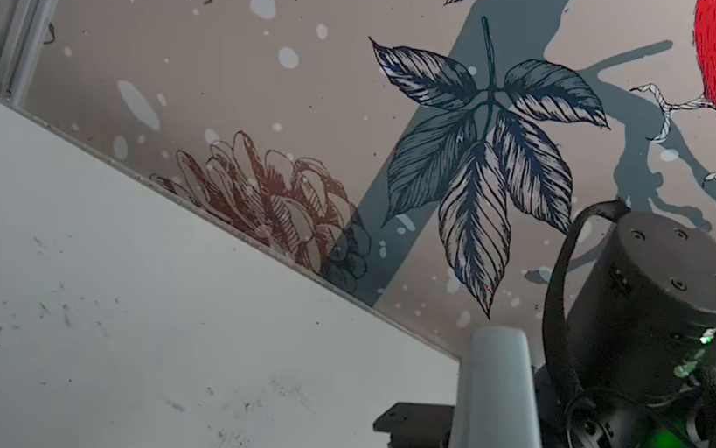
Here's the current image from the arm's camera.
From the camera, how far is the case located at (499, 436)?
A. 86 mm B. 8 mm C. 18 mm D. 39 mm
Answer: A.
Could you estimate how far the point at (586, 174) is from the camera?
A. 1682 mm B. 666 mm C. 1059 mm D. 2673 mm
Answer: B.
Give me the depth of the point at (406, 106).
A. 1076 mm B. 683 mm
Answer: B.
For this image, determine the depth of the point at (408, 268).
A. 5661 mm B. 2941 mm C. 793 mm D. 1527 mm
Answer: C.
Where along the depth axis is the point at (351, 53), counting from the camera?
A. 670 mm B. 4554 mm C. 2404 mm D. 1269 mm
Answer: A.
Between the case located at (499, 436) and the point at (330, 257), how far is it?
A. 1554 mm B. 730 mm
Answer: B.
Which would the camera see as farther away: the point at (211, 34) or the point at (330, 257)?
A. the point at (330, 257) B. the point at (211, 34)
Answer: A.
